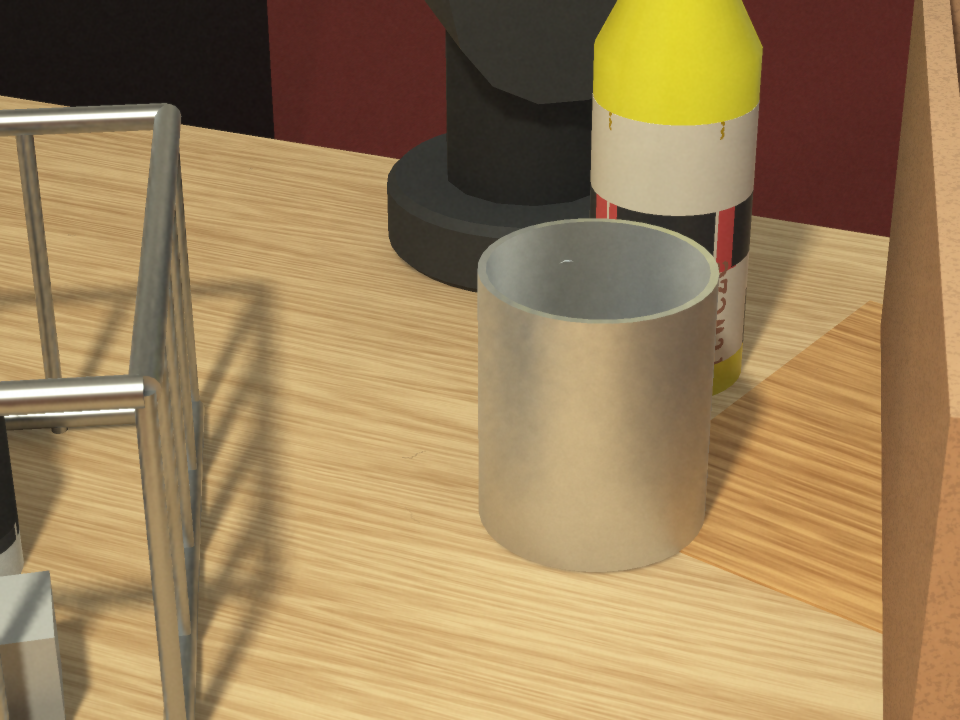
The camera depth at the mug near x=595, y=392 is 68 centimetres.
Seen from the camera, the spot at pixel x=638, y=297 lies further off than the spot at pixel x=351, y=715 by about 10 centimetres.
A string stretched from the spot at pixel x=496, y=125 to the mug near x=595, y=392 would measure 25 centimetres.
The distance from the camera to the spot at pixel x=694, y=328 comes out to 69 centimetres.
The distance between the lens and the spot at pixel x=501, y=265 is 73 centimetres.
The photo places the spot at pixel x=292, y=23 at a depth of 373 centimetres.
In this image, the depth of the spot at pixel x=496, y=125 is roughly 91 centimetres.
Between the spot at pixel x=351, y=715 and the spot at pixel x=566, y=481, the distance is 12 centimetres.
